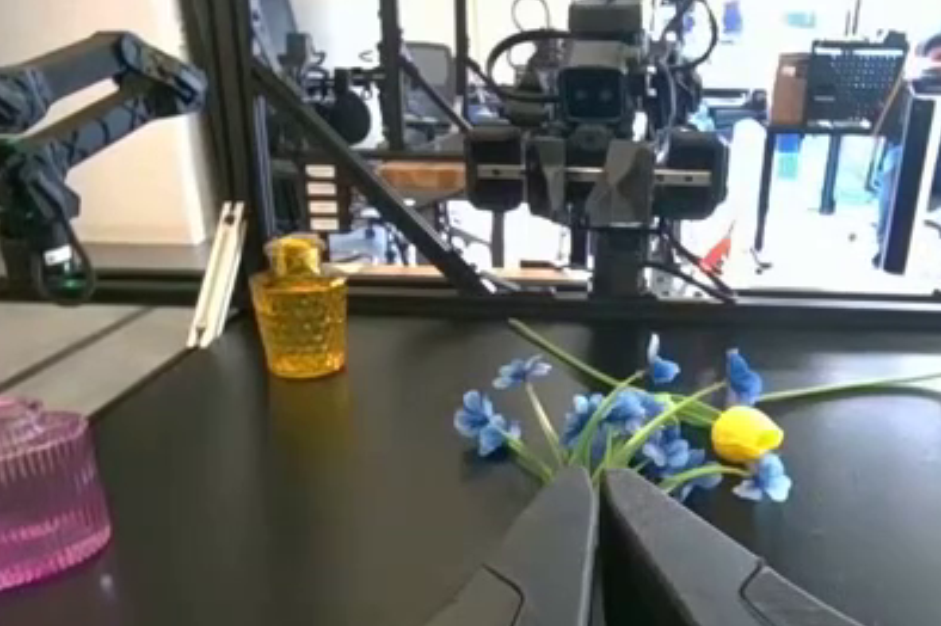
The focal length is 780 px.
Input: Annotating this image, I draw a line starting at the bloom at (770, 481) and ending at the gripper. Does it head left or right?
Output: left
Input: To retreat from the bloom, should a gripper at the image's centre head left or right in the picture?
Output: left
